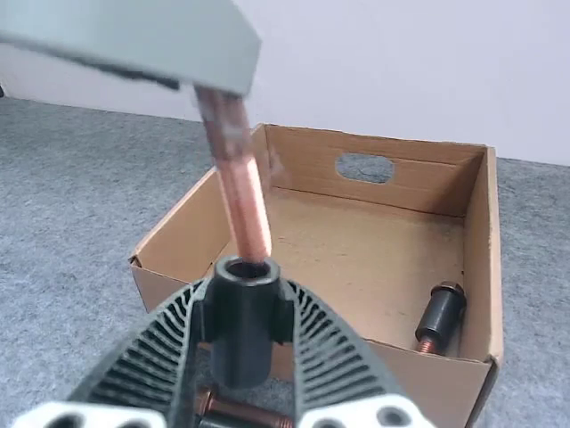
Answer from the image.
Input: Pixel (486, 37) and pixel (142, 346): which of them is farther from the lens?
A. pixel (142, 346)
B. pixel (486, 37)
Output: B
Input: Pixel (102, 100) and the black sleeve at (240, 325): which of them is farther from the lens?
A. the black sleeve at (240, 325)
B. pixel (102, 100)
Output: B
Input: Pixel (476, 85) and pixel (444, 223): which of them is farther from the lens?
A. pixel (444, 223)
B. pixel (476, 85)
Output: B
Input: Pixel (525, 256) and pixel (264, 401): which of them is farther from the lens?
A. pixel (264, 401)
B. pixel (525, 256)
Output: B
Input: If I drew a straight line from the black sleeve at (240, 325) to pixel (486, 37), how long would it be?
A. 28.4in
B. 14.3in
C. 56.4in
Output: B
Input: how far pixel (102, 100) from pixel (142, 346)
A. 23.2in
B. 36.2in
Output: A
